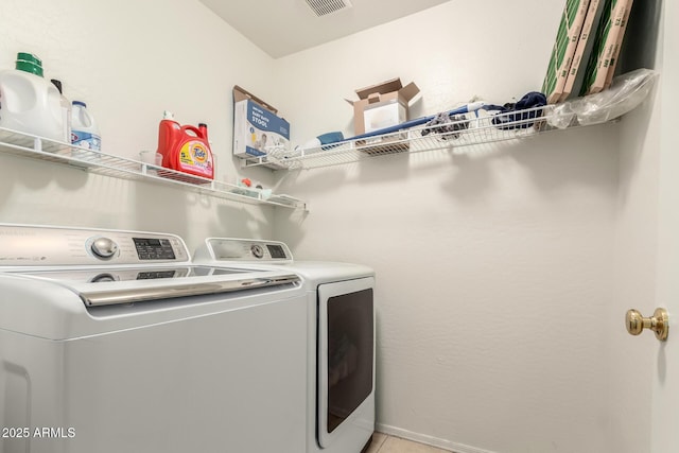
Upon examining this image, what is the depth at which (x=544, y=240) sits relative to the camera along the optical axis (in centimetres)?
154

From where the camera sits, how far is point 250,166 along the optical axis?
6.83 ft

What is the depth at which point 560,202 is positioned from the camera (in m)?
1.51

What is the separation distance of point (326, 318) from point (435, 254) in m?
0.84

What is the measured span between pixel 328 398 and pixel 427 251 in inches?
37.3

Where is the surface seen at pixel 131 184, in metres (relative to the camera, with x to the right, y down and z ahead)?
(-0.98, -0.20, 1.46)

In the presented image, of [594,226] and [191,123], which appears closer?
[594,226]

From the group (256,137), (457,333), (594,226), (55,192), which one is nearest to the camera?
(55,192)

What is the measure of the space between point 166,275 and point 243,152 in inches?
46.1

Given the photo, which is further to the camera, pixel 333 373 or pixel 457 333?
pixel 457 333

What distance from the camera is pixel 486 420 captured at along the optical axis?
5.32 ft

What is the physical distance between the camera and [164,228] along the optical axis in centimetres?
160

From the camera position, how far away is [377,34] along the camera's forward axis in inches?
80.4

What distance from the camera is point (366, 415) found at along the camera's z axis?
1636 mm

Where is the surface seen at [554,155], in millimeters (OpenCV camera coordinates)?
(1055, -349, 1534)

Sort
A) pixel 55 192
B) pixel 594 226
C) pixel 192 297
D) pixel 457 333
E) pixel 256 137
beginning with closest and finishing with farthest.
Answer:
pixel 192 297, pixel 55 192, pixel 594 226, pixel 457 333, pixel 256 137

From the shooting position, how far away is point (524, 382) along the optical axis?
1.55 metres

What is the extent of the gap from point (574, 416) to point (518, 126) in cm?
139

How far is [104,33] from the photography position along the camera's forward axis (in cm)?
136

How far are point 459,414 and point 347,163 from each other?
1.59m

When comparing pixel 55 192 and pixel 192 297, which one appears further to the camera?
pixel 55 192

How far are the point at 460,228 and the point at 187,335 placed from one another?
1.46 metres

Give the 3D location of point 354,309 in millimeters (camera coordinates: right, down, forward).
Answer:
(75, 401, 1513)
